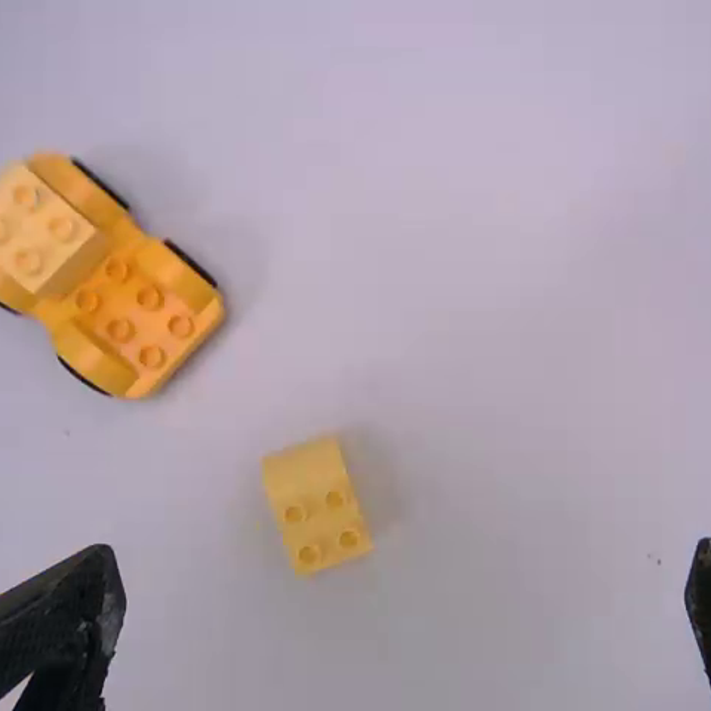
If the camera were level and pointing due south, would the car located at 51,245 be toward the east or west?
=> east
Moving the car located at 51,245 away from the photo's centre by pulling: which side is the puller on, left or right?
=> left
